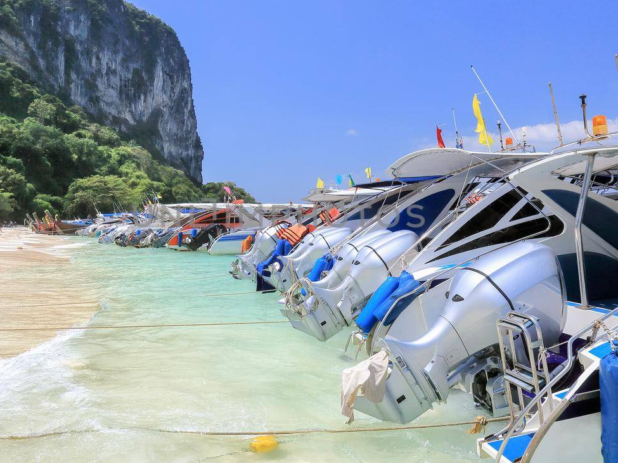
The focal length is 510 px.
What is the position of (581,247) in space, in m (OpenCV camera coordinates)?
(2.40, 0.14, 4.70)

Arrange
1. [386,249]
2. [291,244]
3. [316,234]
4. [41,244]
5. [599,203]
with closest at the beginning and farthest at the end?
[599,203], [386,249], [316,234], [291,244], [41,244]

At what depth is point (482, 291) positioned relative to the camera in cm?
429

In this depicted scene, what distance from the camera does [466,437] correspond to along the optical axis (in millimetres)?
4979

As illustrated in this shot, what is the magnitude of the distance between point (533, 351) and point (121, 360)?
5.62 meters

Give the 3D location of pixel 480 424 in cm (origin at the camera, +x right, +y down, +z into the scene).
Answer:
(139, 158, 434)

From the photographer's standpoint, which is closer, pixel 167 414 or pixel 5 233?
pixel 167 414

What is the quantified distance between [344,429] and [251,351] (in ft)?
11.2

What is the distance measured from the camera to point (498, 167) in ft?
26.0

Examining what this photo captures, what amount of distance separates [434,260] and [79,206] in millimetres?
74281

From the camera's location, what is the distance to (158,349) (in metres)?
8.07

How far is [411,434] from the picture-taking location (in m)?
5.02

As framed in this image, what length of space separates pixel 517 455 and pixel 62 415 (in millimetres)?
4167

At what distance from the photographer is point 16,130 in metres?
75.9

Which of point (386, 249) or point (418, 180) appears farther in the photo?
point (418, 180)

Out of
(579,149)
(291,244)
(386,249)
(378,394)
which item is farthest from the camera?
(291,244)

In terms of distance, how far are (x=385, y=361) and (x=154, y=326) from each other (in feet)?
21.9

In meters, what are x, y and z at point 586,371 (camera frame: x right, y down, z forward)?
(1.75, 0.88, 3.39)

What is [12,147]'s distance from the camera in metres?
74.1

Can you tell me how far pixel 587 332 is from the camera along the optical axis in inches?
169

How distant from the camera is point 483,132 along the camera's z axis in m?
11.4

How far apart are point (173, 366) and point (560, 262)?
17.0ft

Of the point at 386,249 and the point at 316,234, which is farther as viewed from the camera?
the point at 316,234
